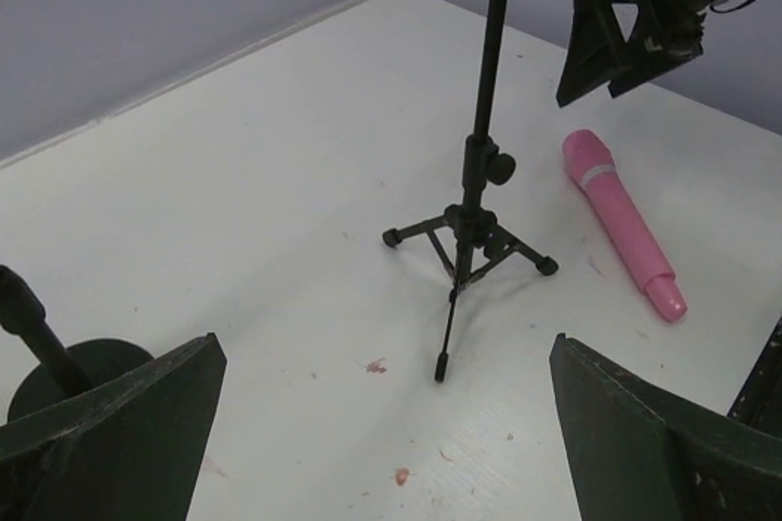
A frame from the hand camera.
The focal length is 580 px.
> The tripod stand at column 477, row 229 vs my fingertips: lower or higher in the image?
higher
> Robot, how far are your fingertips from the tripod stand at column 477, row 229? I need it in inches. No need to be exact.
12
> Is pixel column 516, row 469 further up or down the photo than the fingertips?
down
